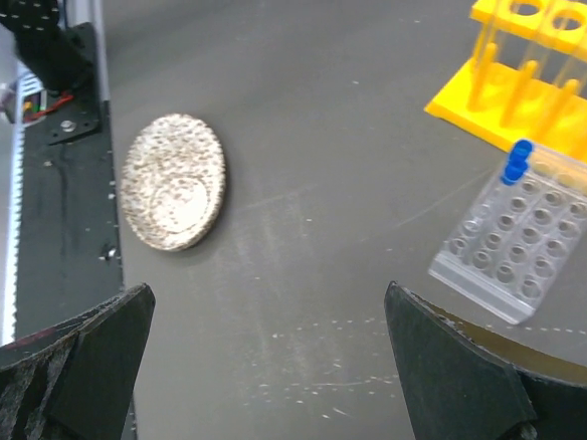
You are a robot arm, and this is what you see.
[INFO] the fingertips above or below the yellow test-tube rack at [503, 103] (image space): below
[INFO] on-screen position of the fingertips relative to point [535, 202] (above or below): below
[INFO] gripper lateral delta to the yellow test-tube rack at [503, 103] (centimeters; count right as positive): +21.4
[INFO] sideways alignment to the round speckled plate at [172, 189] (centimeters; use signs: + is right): -10.6
